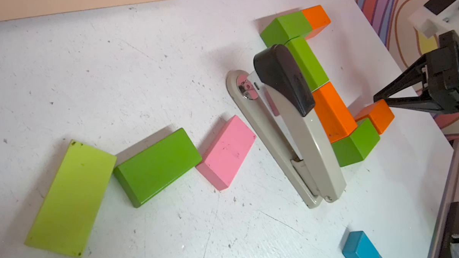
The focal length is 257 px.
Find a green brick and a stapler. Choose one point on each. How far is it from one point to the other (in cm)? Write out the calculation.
Green brick: at (157, 165), depth ≈ 17.7 cm
Stapler: at (291, 124), depth ≈ 22.8 cm
Gap across the image ≈ 11.6 cm
Depth gap = 22.8 - 17.7 = 5.1 cm
Total distance = sqrt(gap across the image^2 + depth gap^2) = sqrt(11.6^2 + 5.1^2) = 12.7 cm
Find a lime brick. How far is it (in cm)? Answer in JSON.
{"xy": [71, 197], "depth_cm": 14.7}
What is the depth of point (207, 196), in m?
0.20
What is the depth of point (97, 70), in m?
0.20
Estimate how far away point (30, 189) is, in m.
0.15
